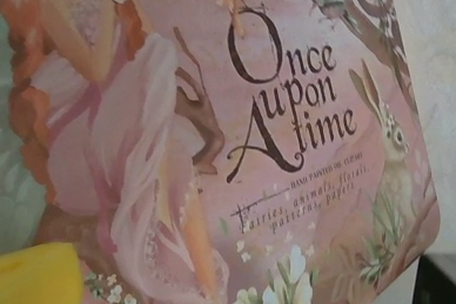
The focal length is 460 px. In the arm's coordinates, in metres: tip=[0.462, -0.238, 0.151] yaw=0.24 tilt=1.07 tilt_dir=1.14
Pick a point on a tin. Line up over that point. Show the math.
Tin: at (210, 46)
Where the gripper would land: (160, 261)
Gap right in the picture ≈ 0.012 m
Gap up in the picture ≈ 0.064 m
Picture right, in the arm's axes = (cos(yaw), sin(yaw)) = (cos(0.24), sin(0.24)) = (0.971, 0.238)
Picture up, in the arm's axes = (-sin(yaw), cos(yaw)) = (-0.238, 0.971)
Move = gap right × picture right + gap up × picture up = 0.012 × (0.971, 0.238) + 0.064 × (-0.238, 0.971) = (-0.004, 0.065) m
Target = tip + move = (0.462, -0.238) + (-0.004, 0.065) = (0.458, -0.173) m
Length of the move = √((-0.004)² + 0.065²) = 0.065 m
Already lined up (within 0.02 m)? 0.065 ≥ 0.02, so no
